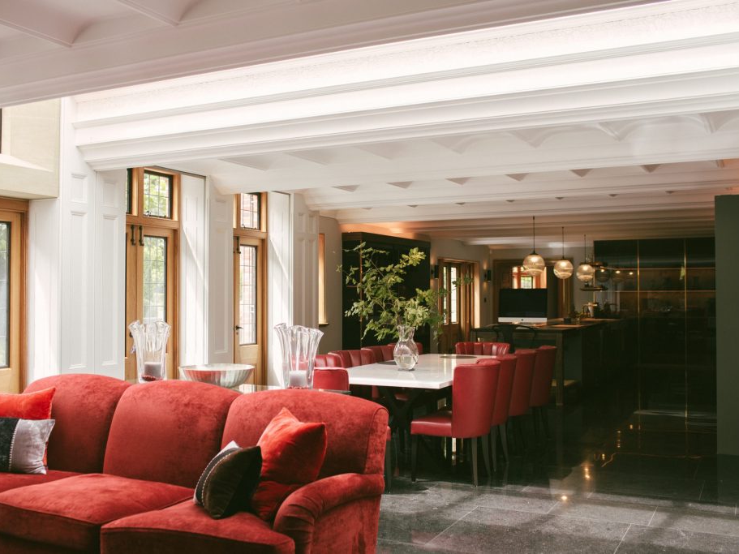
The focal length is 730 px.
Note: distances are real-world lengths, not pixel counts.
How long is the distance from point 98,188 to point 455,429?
3.95 m

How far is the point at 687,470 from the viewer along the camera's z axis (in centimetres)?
595

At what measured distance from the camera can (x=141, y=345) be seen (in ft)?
14.9

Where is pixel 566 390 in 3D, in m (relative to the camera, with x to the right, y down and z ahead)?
(2.74, 1.58, 10.19)

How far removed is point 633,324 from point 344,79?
11394 millimetres

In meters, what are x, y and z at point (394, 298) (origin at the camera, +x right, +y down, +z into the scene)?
(0.22, 0.19, 6.27)

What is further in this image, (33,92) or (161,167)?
(161,167)

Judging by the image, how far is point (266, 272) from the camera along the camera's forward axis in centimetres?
942

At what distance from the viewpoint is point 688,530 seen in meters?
4.40

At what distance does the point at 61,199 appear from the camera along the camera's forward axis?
6.40 metres

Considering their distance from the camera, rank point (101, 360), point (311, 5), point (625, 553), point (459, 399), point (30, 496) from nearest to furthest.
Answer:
point (311, 5)
point (30, 496)
point (625, 553)
point (459, 399)
point (101, 360)

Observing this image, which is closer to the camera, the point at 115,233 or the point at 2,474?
the point at 2,474

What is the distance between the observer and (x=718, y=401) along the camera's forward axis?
6.71 metres

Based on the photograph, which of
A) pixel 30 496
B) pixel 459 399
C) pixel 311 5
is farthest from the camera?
pixel 459 399

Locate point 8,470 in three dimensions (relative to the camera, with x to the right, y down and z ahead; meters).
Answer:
(-1.91, 1.03, 3.84)

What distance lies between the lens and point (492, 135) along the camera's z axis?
6.65m

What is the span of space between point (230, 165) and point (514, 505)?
15.4 ft

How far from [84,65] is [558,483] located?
4314 mm

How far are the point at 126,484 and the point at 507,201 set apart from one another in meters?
7.48

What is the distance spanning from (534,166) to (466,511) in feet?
10.6

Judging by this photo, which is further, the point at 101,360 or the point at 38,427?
the point at 101,360

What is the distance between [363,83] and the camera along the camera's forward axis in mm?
5094

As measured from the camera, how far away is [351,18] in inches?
108
